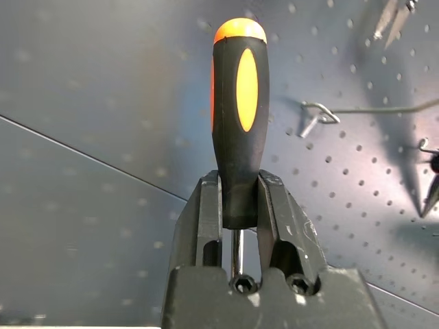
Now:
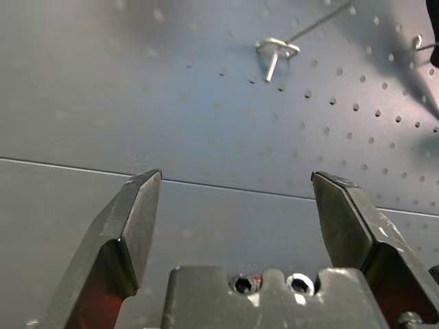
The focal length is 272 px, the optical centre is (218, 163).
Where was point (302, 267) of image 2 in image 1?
hidden
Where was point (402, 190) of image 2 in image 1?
[373, 264]
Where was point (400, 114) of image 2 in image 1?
[392, 199]
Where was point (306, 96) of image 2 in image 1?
[326, 161]
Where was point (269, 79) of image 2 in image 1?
[303, 135]
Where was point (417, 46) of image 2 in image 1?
[422, 147]
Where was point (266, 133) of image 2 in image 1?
[284, 182]
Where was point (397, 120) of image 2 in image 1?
[388, 204]
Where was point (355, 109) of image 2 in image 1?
[360, 184]
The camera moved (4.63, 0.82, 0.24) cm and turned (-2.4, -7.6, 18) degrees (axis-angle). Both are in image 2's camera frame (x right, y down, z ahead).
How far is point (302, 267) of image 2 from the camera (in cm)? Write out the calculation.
Match in image 1: hidden, so can't triangulate
Depth ≈ 24.0 cm
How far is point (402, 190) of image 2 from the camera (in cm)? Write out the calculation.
Match in image 1: (373, 264)
Lens distortion: small
With the camera's turn undone = (373, 264) rotated by (2.4, 7.6, -18) degrees = (447, 198)
Disparity in x = 447 - 402 = 45 px
Pixels from centre = 447 - 218 = 229 px
Depth = (focal length · move right - pixels from centre · move ahead) / disparity = (272 · 4.63 - 229 · 0.24) / 45 = (1259.36 - 54.96) / 45 = 1204.4 / 45 = 26.8 cm
